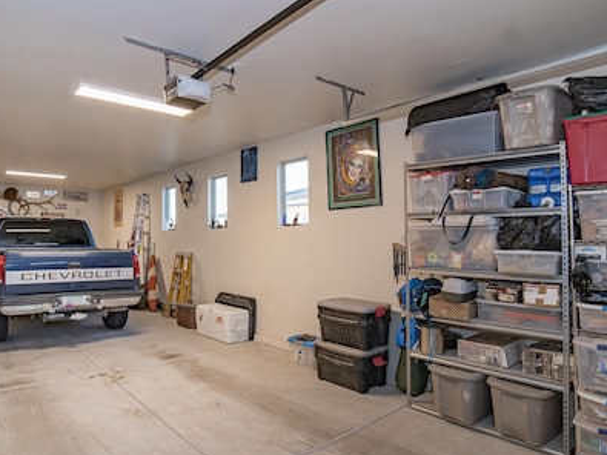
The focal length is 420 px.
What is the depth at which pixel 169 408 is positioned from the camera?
3.31 meters

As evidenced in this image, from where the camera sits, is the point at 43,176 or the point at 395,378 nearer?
the point at 395,378

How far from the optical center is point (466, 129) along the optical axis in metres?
3.24

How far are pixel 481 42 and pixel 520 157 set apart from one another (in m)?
0.86

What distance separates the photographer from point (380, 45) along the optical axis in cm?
296

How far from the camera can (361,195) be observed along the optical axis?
14.9ft

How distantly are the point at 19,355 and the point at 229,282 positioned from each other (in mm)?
2860

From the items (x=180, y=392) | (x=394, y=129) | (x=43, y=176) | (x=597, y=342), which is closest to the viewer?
(x=597, y=342)

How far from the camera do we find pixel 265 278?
579cm

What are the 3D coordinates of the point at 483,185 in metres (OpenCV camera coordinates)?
(1.31, -0.30, 3.11)

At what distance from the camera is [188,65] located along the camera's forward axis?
3209mm

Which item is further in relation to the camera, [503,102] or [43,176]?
[43,176]

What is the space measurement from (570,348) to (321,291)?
2673 millimetres

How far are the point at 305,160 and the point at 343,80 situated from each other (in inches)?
72.2

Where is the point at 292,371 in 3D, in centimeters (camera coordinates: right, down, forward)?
(-12, 153, 439)

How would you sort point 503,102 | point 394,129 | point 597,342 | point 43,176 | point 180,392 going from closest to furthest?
point 597,342 → point 503,102 → point 180,392 → point 394,129 → point 43,176

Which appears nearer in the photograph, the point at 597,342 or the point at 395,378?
the point at 597,342

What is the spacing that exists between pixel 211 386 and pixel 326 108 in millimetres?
2976

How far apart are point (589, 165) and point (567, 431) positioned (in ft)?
5.48

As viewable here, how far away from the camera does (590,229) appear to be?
2686mm

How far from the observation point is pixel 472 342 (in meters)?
3.22

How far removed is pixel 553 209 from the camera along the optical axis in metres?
2.87

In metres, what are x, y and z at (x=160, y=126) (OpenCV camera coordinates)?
(-1.74, -1.22, 5.04)
